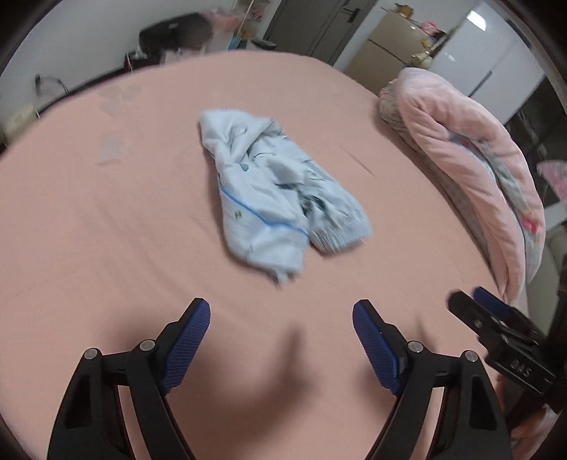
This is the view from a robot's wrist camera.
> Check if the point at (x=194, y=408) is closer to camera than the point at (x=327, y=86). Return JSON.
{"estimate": true}
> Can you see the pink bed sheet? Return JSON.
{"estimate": true}
